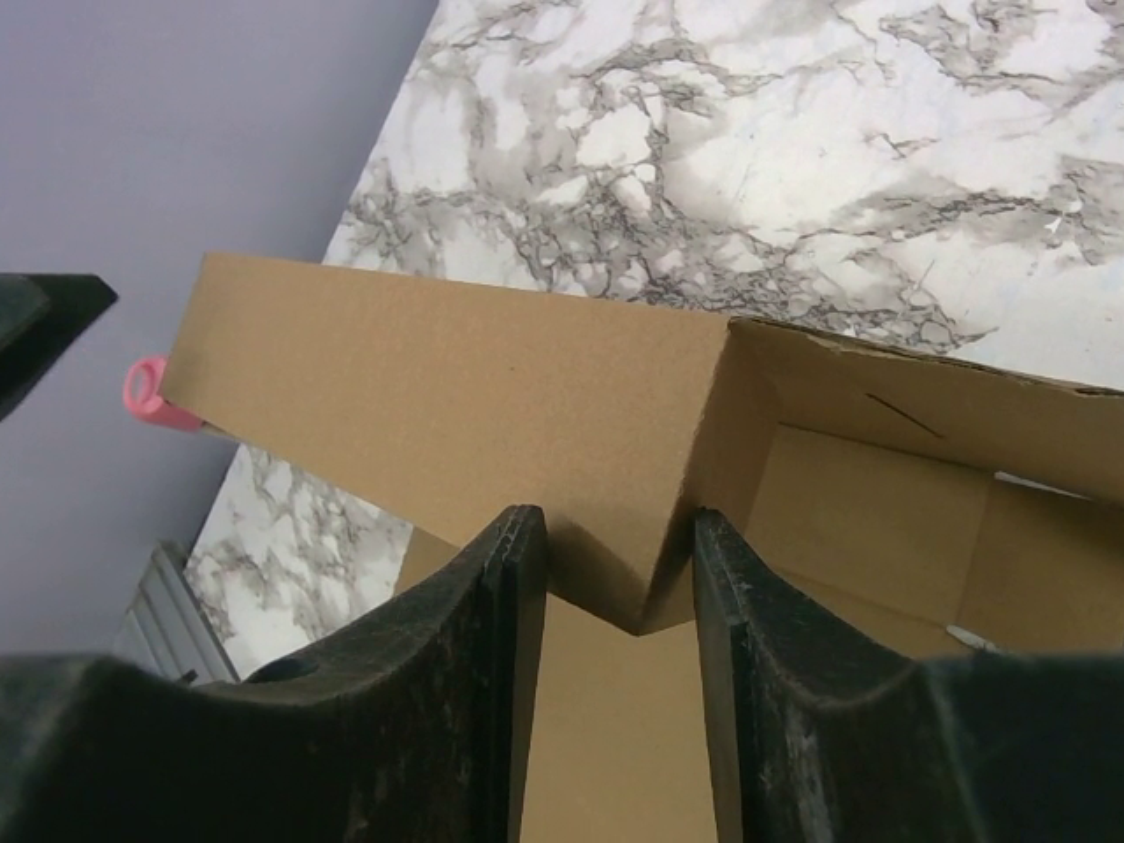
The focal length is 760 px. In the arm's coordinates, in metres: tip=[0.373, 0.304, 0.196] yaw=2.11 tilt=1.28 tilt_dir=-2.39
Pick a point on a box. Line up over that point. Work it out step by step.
Box: at (949, 490)
Going straight down, the gripper lands at: (619, 522)
Offset right in the picture: about 0.021 m
Offset up in the picture: about 0.037 m
Picture right, in the arm's axes = (cos(yaw), sin(yaw)) = (cos(2.11), sin(2.11)) = (-0.513, 0.858)
Picture up, in the arm's axes = (-sin(yaw), cos(yaw)) = (-0.858, -0.513)
Move = offset right * picture right + offset up * picture up = 0.021 * (-0.513, 0.858) + 0.037 * (-0.858, -0.513) = (-0.043, -0.001) m
New position = tip + move = (0.373, 0.304) + (-0.043, -0.001) = (0.330, 0.303) m
Length of the move = sqrt((-0.043)^2 + (-0.001)^2) = 0.043 m
Already lined up (within 0.02 m)? 0.043 >= 0.02, so no
